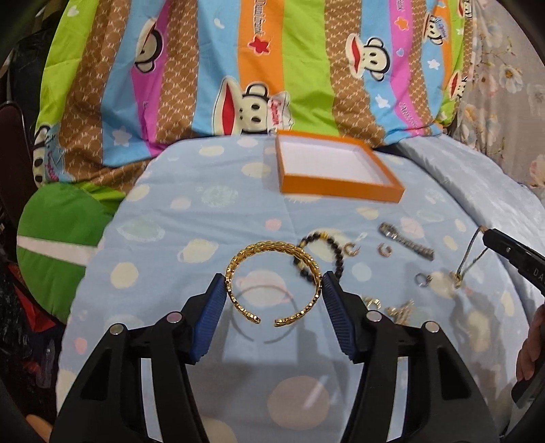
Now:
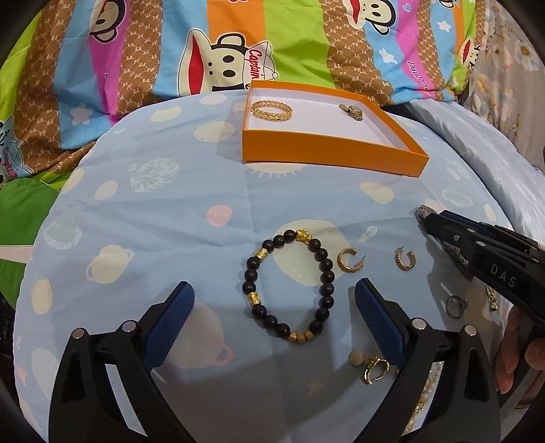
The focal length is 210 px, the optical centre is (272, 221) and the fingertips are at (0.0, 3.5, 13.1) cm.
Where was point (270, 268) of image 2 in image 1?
[307, 252]
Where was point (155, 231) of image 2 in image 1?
[232, 232]
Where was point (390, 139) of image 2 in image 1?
[379, 176]
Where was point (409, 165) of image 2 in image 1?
[390, 195]
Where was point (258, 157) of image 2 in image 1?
[291, 191]
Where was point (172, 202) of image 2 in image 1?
[240, 216]
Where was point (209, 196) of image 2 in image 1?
[264, 213]
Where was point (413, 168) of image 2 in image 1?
[393, 197]
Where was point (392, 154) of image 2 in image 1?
[378, 189]
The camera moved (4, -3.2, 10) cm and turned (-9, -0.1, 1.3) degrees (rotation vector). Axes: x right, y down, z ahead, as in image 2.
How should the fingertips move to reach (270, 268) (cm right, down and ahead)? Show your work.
Same point in image 1: (307, 252)
Lens distortion: small
Corrected for the turn = (307, 252) rotated by (9, 0.1, -1.3) degrees = (307, 218)
Shift in y = 218 - 268 = -50 px
Pixels from centre = 218 - 221 = -3 px
Depth = (focal length * move down - pixels from centre * move ahead) / shift = (210 * (-3.2) - (-3) * 10) / (-50) = (-672 - (-30)) / (-50) = -642 / (-50) = 12.8 cm
Right of the camera = (x - centre x) * depth / focal length = (270 - 272) * 12.8 / 210 = -0.1 cm
Down from the camera = (y - centre y) * depth / focal length = (268 - 221) * 12.8 / 210 = 2.9 cm
From the fingertips = (right, down, depth) - fingertips = (-0.1, 2.9, 12.8) - (0.0, 3.5, 13.1) = (-0.1, -0.6, -0.3) cm
Between the fingers? yes
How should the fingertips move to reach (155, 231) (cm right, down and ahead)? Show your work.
Same point in image 1: (232, 232)
Lens distortion: too large to triangulate
Depth by eye ~ 13.7 cm
Right of the camera ~ -8.6 cm
Down from the camera ~ 0.7 cm
From the fingertips = (right, down, depth) - fingertips = (-8.6, 0.7, 13.7) - (0.0, 3.5, 13.1) = (-8.6, -2.8, 0.6) cm
Between the fingers? no
